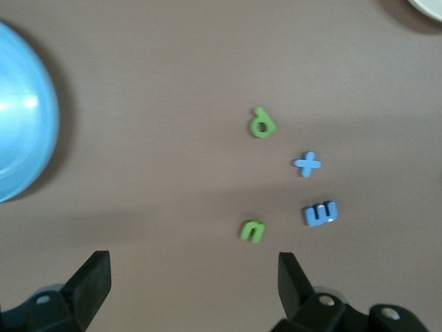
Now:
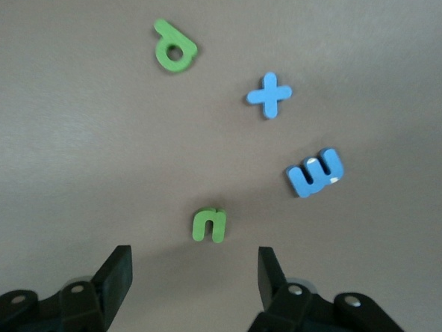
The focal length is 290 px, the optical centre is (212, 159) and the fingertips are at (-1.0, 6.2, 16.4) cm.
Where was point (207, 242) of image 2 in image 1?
[248, 241]
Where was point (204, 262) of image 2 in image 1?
[242, 253]
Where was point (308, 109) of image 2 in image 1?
[326, 176]
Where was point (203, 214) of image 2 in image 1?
[251, 223]
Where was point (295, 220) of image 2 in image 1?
[302, 239]
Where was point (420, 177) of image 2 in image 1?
[377, 229]
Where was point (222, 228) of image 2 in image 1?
[260, 234]
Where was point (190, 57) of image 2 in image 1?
[270, 131]
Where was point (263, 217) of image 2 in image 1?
[284, 233]
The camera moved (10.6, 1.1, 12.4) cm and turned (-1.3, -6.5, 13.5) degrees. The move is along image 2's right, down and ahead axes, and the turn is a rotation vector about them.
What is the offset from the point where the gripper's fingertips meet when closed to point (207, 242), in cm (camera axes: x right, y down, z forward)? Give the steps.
Same point in image 1: (248, 241)
Lens distortion: small
Corrected for the turn = (248, 241) rotated by (1.3, 6.5, -13.5) degrees = (299, 221)
Shift in x = 299 - 207 = 92 px
Pixels from centre = 299 - 212 = 87 px
Depth = (focal length * move right - pixels from centre * move ahead) / shift = (290 * 10.6 - 87 * 12.4) / 92 = (3074 - 1078.8) / 92 = 1995.2 / 92 = 21.7 cm
Right of the camera = (x - centre x) * depth / focal length = (207 - 212) * 21.7 / 290 = -0.4 cm
Down from the camera = (y - centre y) * depth / focal length = (242 - 159) * 21.7 / 290 = 6.2 cm
From the fingertips = (right, down, depth) - fingertips = (-0.4, 6.2, 21.7) - (-1.0, 6.2, 16.4) = (0.6, 0.0, 5.3) cm
If I closed now, would that point be between the fingertips? no
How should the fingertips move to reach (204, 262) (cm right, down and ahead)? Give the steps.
Same point in image 1: (242, 253)
Lens distortion: small
Corrected for the turn = (242, 253) rotated by (1.3, 6.5, -13.5) degrees = (296, 234)
Shift in x = 296 - 204 = 92 px
Pixels from centre = 296 - 212 = 84 px
Depth = (focal length * move right - pixels from centre * move ahead) / shift = (290 * 10.6 - 84 * 12.4) / 92 = (3074 - 1041.6) / 92 = 2032.4 / 92 = 22.1 cm
Right of the camera = (x - centre x) * depth / focal length = (204 - 212) * 22.1 / 290 = -0.6 cm
Down from the camera = (y - centre y) * depth / focal length = (262 - 159) * 22.1 / 290 = 7.8 cm
From the fingertips = (right, down, depth) - fingertips = (-0.6, 7.8, 22.1) - (-1.0, 6.2, 16.4) = (0.4, 1.6, 5.7) cm
If I closed now, would that point be between the fingertips? no
